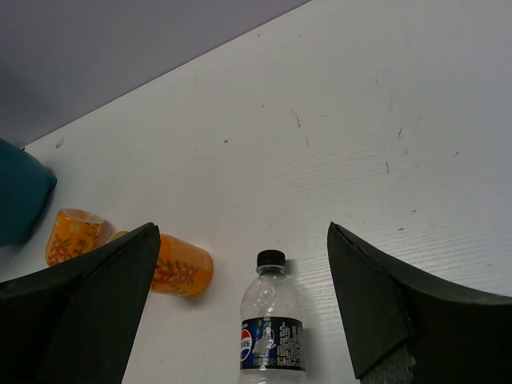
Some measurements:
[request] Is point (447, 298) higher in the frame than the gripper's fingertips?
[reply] No.
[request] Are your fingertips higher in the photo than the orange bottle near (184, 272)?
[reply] Yes.
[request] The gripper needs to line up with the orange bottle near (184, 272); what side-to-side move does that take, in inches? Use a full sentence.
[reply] To be in line with the orange bottle near (184, 272), the fingertips should slide 2.8 inches to the left.
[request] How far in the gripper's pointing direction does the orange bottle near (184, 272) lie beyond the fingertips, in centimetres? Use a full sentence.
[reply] Only counting the approach direction, the orange bottle near (184, 272) is forward of the fingertip plane by 6.8 centimetres.
